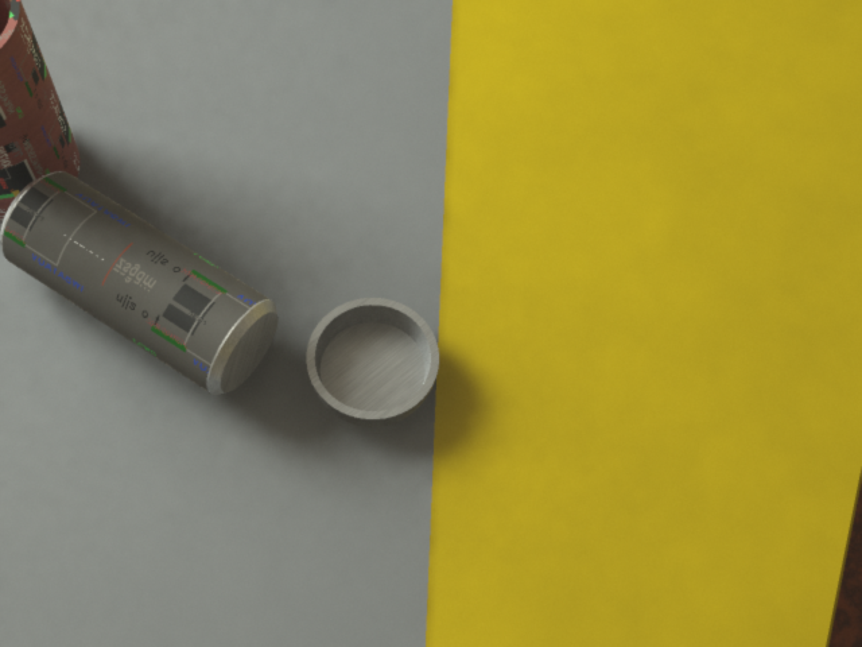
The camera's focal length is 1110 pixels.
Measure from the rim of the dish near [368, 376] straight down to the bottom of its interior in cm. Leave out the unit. 1.6
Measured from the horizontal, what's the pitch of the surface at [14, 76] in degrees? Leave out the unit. 90
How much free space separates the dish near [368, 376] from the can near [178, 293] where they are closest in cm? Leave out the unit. 1.8
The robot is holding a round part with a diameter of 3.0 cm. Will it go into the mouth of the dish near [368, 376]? Yes.
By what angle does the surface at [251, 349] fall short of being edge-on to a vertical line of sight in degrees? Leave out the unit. 0
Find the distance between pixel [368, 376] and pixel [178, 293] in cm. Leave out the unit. 10.3
